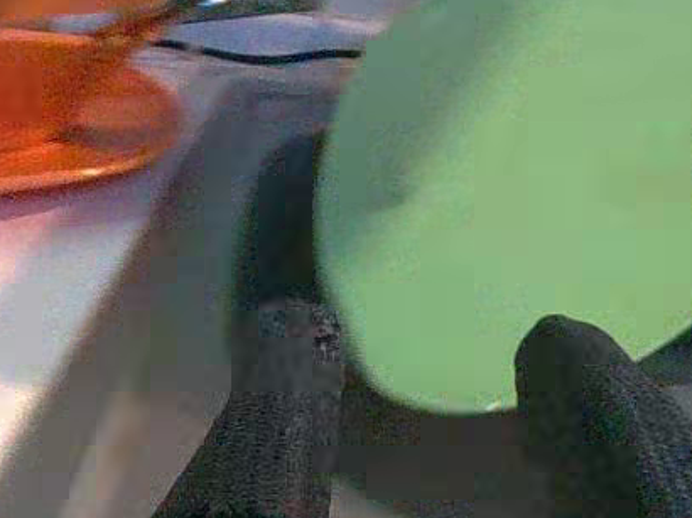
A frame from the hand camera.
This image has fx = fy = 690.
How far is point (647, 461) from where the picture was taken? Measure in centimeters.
6.3
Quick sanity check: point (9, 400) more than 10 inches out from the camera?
no
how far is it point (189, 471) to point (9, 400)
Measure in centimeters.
13.1
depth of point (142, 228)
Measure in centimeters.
26.8
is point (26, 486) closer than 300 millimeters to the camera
yes
